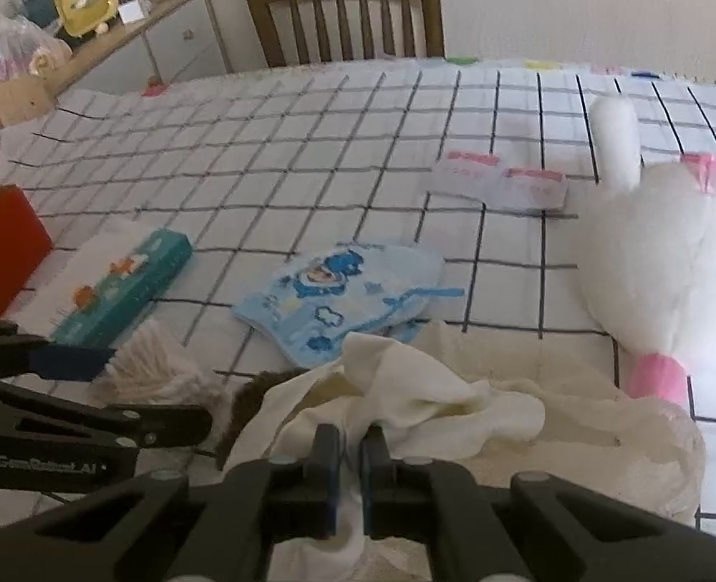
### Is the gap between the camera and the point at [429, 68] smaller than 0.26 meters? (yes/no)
no

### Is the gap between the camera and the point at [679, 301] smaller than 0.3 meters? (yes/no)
yes

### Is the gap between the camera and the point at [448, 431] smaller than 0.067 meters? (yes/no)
no

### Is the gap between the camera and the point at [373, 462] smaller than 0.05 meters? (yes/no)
no

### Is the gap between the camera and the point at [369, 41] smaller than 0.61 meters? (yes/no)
no

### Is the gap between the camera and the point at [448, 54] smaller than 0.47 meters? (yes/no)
no

